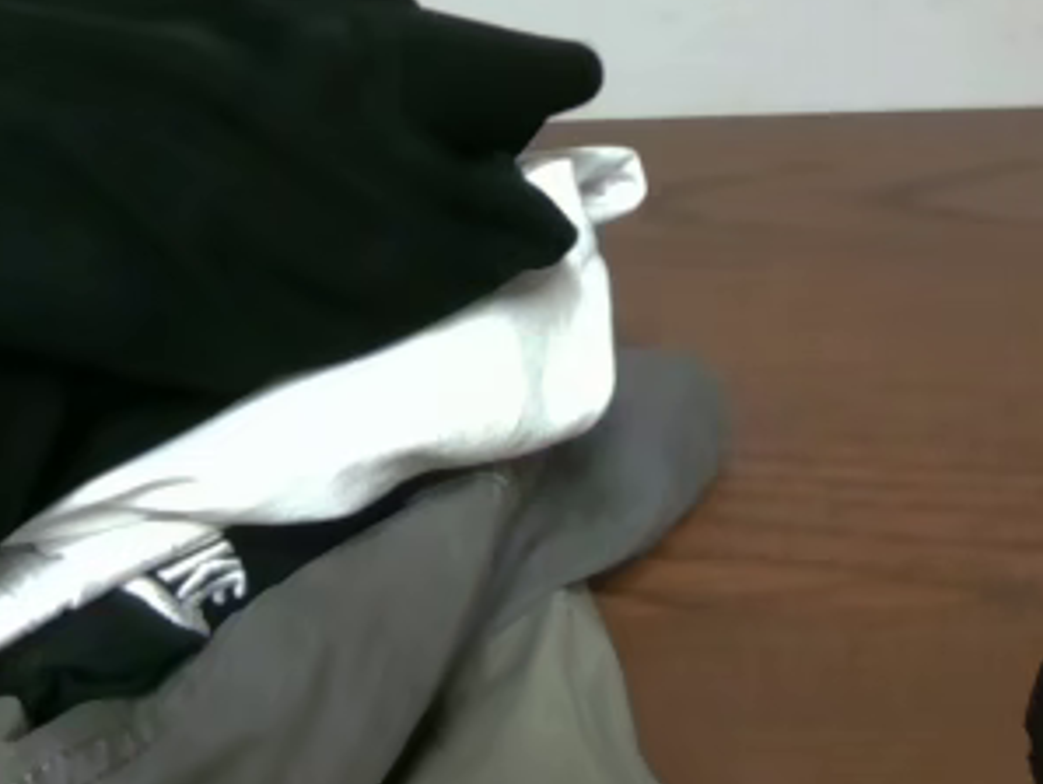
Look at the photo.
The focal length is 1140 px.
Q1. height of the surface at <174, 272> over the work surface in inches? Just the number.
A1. 5.7

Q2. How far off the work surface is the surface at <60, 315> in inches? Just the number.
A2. 5.6

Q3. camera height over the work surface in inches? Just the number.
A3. 9.6

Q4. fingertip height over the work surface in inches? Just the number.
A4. 6.5

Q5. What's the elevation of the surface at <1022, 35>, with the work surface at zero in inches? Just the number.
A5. 1.5

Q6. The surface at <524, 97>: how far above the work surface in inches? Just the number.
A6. 5.7

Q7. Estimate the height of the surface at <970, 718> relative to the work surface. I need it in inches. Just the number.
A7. 0.0

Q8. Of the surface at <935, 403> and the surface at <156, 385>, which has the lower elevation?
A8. surface at <935, 403>

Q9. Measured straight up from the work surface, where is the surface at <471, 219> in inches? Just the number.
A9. 5.3

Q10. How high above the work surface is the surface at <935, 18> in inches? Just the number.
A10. 1.9

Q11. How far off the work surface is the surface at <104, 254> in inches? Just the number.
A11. 5.9

